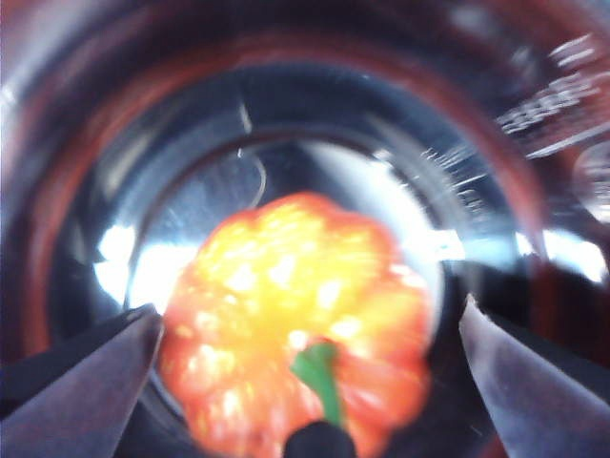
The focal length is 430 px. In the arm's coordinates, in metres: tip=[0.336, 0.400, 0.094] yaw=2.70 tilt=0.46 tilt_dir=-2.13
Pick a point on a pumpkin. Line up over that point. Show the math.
Pumpkin: at (295, 314)
Where the gripper would land: (312, 310)
Offset right in the picture ≈ -0.006 m
Offset up in the picture ≈ 0.003 m
Picture right, in the arm's axes = (cos(yaw), sin(yaw)) = (cos(2.70), sin(2.70)) = (-0.904, 0.427)
Picture up, in the arm's axes = (-sin(yaw), cos(yaw)) = (-0.427, -0.904)
Move = offset right × picture right + offset up × picture up = -0.006 × (-0.904, 0.427) + 0.003 × (-0.427, -0.904) = (0.004, -0.005) m
Target = tip + move = (0.336, 0.400) + (0.004, -0.005) = (0.340, 0.395) m
Length of the move = √(0.004² + (-0.005)²) = 0.006 m
Lined up already (within 0.02 m)? 0.006 < 0.02, so yes
